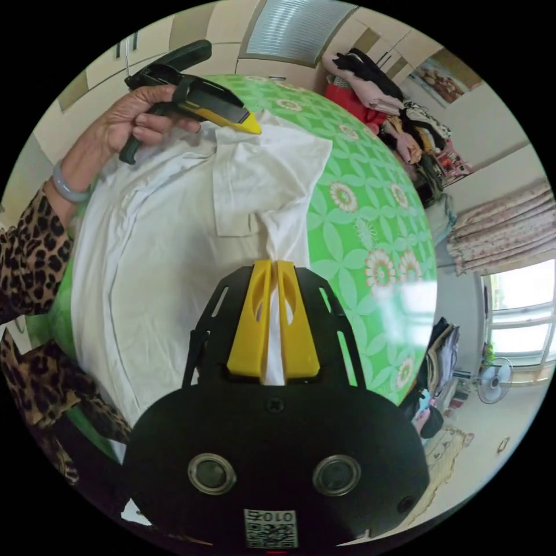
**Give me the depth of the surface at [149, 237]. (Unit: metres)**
I'd estimate 0.176 m.

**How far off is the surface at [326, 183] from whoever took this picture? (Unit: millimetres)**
I'd estimate 269 mm.

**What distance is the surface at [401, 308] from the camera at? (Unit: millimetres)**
Close to 299 mm.

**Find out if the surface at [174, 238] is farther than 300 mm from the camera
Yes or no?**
No.

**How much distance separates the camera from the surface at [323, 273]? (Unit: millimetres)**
245 mm.

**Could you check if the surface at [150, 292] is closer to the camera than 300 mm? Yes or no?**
Yes.

